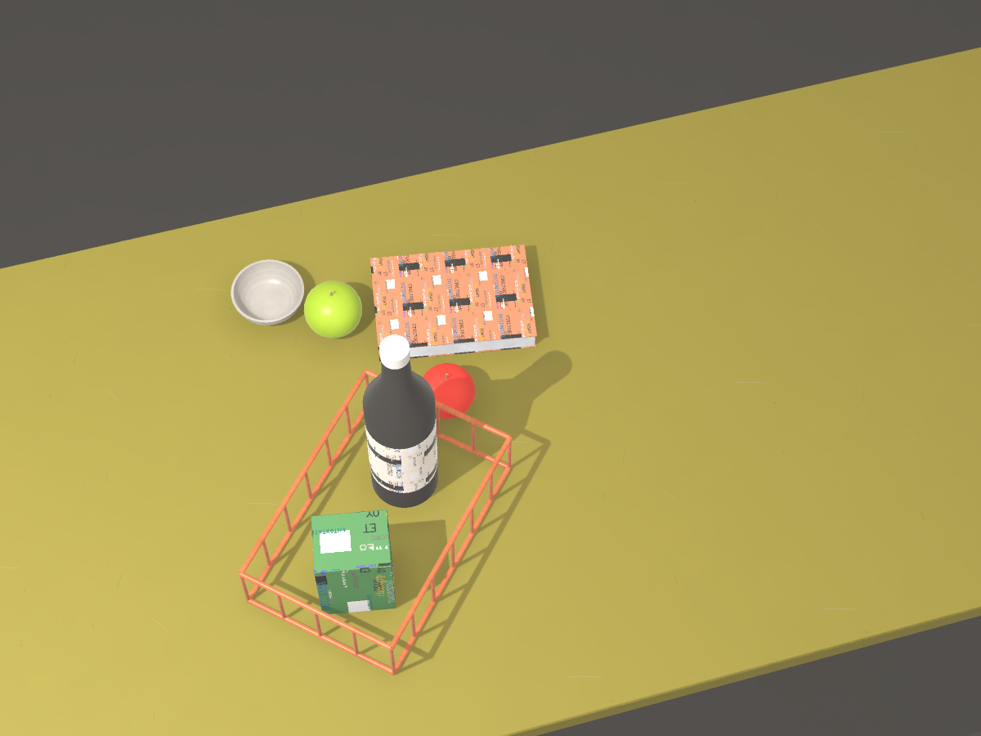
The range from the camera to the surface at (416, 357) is 2.2 meters.
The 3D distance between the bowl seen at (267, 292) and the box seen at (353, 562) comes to 0.4 meters.
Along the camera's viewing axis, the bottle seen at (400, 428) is 1.9 meters out.
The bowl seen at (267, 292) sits 2.2 meters from the camera.
